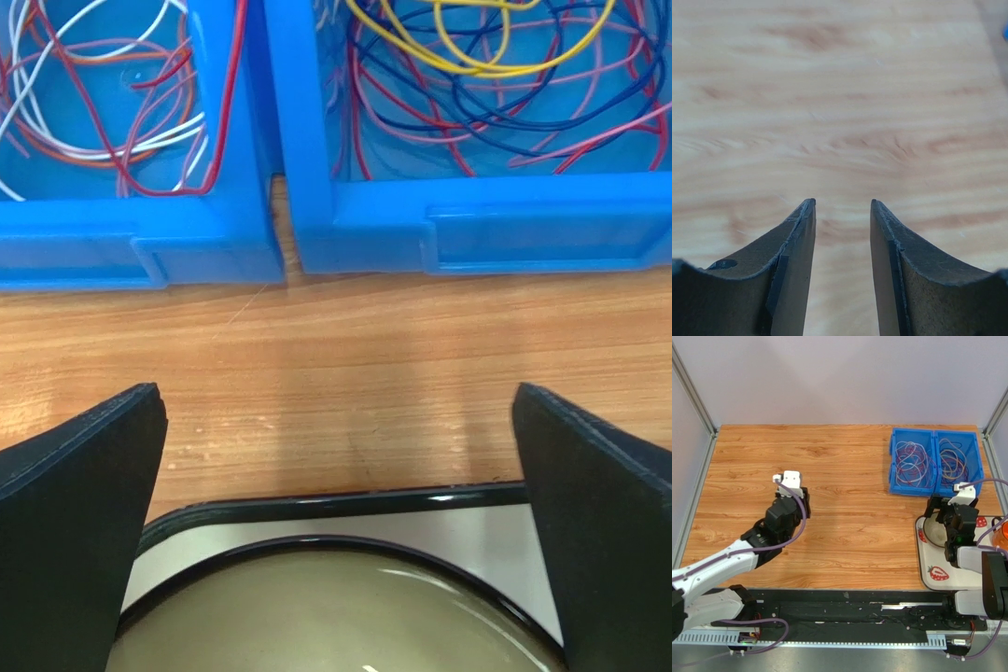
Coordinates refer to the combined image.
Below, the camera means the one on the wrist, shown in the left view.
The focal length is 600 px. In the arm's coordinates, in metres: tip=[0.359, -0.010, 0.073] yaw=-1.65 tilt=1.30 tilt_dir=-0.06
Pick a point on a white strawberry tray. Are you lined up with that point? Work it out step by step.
White strawberry tray: at (311, 506)
Spot straight below the gripper: (351, 455)
Error right in the picture: about -0.012 m
Error up in the picture: about -0.018 m
Picture right, in the arm's axes = (cos(yaw), sin(yaw)) = (cos(-1.65), sin(-1.65)) = (-0.079, -0.997)
Picture up, in the arm's axes = (-sin(yaw), cos(yaw)) = (0.997, -0.079)
Move = error right * picture right + error up * picture up = -0.012 * (-0.079, -0.997) + (-0.018) * (0.997, -0.079) = (-0.017, 0.013) m
Target = tip + move = (0.359, -0.010) + (-0.017, 0.013) = (0.342, 0.003) m
Length of the move = sqrt((-0.017)^2 + 0.013^2) = 0.021 m
Lined up (within 0.02 m)? 0.021 >= 0.02, so no
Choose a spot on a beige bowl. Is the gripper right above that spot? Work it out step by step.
Beige bowl: at (339, 622)
Spot straight below the gripper: (351, 455)
Error right in the picture: about 0.000 m
Error up in the picture: about -0.049 m
Picture right, in the arm's axes = (cos(yaw), sin(yaw)) = (cos(-1.65), sin(-1.65)) = (-0.079, -0.997)
Picture up, in the arm's axes = (-sin(yaw), cos(yaw)) = (0.997, -0.079)
Move = error right * picture right + error up * picture up = 0.000 * (-0.079, -0.997) + (-0.049) * (0.997, -0.079) = (-0.049, 0.004) m
Target = tip + move = (0.359, -0.010) + (-0.049, 0.004) = (0.310, -0.006) m
Length of the move = sqrt((-0.049)^2 + 0.004^2) = 0.049 m
Lined up (within 0.02 m)? 0.049 >= 0.02, so no
